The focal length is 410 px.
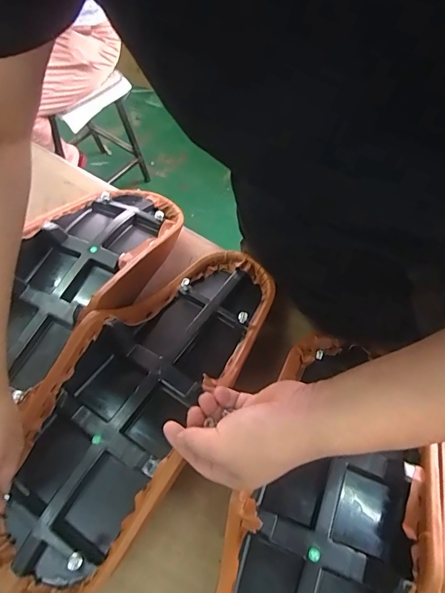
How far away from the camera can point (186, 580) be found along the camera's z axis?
43.7 cm

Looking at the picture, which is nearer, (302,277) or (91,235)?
(302,277)

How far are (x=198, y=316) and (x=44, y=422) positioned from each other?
0.718 feet

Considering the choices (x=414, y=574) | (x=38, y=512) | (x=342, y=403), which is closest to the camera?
(x=342, y=403)

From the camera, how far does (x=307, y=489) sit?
0.444 m

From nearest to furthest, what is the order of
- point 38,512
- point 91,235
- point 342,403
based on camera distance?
point 342,403, point 38,512, point 91,235

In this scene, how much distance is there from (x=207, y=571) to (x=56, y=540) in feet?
0.520

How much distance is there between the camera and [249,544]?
1.358 feet

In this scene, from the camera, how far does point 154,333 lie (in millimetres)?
550

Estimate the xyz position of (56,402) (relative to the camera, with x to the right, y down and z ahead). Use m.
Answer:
(-0.180, 0.115, 0.444)

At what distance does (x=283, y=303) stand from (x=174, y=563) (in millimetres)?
345

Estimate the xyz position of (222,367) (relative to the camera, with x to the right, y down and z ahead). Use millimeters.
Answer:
(0, 89, 515)

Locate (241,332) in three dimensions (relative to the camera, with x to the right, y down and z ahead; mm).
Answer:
(26, 48, 542)

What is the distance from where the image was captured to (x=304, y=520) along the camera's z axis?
0.427 meters

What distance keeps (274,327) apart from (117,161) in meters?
1.671

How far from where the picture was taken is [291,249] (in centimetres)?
50.2

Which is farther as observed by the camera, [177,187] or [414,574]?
[177,187]

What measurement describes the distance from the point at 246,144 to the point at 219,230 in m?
1.260

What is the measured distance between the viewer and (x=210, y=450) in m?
0.321

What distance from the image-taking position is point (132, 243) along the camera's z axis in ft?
2.058

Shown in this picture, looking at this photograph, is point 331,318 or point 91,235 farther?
point 91,235

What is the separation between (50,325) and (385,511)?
45.3cm

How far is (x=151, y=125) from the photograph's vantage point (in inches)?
81.83
